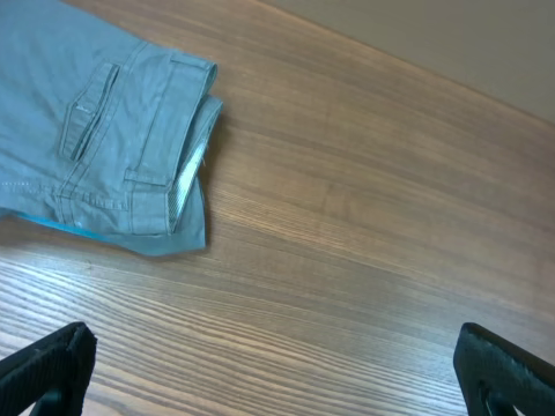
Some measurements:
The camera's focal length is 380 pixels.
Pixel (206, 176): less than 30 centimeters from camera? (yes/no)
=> No.
